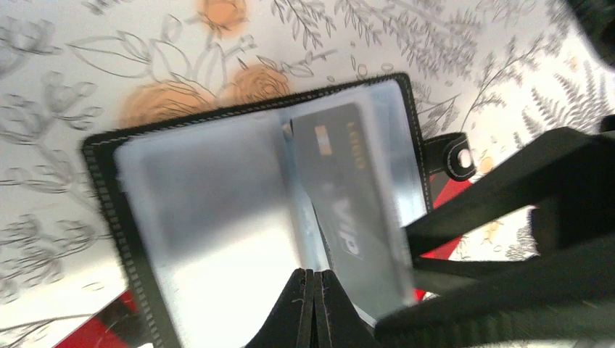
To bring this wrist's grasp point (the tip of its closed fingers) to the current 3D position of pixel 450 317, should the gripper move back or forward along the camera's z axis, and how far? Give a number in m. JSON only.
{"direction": "back", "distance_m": 0.024}

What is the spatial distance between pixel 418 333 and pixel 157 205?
3.99 inches

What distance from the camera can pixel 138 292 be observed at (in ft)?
0.403

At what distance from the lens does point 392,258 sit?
107mm

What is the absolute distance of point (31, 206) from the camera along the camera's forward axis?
11.1cm

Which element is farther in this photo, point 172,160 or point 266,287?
point 266,287

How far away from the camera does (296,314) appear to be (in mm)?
66

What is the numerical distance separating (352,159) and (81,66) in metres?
0.104

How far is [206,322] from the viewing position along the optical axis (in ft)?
0.453

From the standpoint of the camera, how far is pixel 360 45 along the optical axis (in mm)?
163

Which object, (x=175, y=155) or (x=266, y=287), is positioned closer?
(x=175, y=155)

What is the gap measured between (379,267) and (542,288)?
0.176 ft

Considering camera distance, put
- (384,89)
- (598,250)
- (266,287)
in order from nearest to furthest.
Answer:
(598,250), (266,287), (384,89)

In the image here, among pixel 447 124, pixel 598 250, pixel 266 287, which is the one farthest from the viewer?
pixel 447 124

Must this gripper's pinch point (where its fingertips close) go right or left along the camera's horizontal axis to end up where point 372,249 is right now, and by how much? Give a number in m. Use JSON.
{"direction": "right", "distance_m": 0.020}

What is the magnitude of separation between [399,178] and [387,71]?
0.059 meters

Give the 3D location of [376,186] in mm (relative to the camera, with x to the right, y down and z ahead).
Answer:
(21, 4, 100)

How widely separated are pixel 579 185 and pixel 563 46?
0.204m

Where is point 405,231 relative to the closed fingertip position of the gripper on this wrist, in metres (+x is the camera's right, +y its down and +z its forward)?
(0.032, -0.014, 0.016)

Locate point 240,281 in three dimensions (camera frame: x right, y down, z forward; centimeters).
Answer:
(-3.1, 4.9, 14.2)

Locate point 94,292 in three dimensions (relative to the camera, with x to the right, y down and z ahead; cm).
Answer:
(-8.3, 4.6, 12.0)

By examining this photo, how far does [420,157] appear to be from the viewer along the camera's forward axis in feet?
0.596

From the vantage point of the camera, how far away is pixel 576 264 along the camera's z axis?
0.062 metres

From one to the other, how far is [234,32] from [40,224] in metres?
0.105

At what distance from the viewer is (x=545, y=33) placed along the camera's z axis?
226 mm

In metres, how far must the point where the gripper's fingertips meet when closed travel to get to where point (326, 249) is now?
0.060

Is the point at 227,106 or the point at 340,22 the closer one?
the point at 227,106
